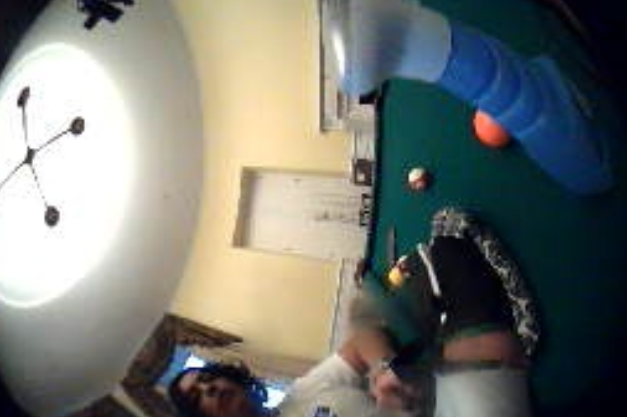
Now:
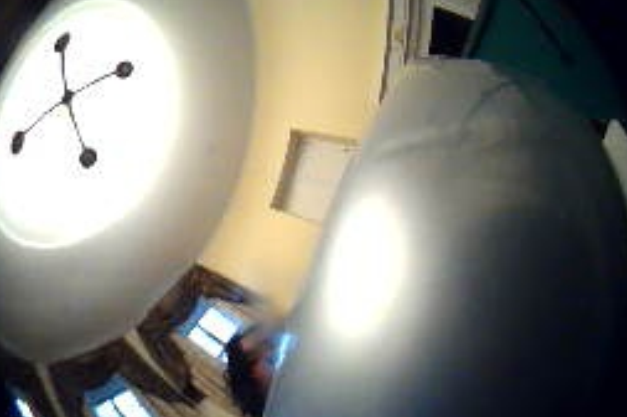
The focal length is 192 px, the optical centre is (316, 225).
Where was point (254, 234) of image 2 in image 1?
[219, 276]
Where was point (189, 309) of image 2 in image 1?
[168, 359]
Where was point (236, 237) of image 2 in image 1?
[203, 281]
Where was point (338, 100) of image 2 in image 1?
[281, 134]
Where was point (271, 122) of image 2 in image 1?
[221, 163]
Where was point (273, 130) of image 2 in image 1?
[224, 170]
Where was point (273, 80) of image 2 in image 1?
[219, 121]
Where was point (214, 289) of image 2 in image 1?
[190, 336]
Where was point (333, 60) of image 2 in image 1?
[273, 96]
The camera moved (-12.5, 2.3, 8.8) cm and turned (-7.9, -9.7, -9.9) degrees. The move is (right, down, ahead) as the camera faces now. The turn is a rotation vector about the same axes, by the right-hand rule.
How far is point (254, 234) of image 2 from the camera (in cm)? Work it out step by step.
Same point in image 1: (219, 276)
Lens distortion: too large to triangulate
Depth ≈ 324.5 cm
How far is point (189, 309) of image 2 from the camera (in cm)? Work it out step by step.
Same point in image 1: (168, 359)
Lens distortion: too large to triangulate
Depth ≈ 229.0 cm
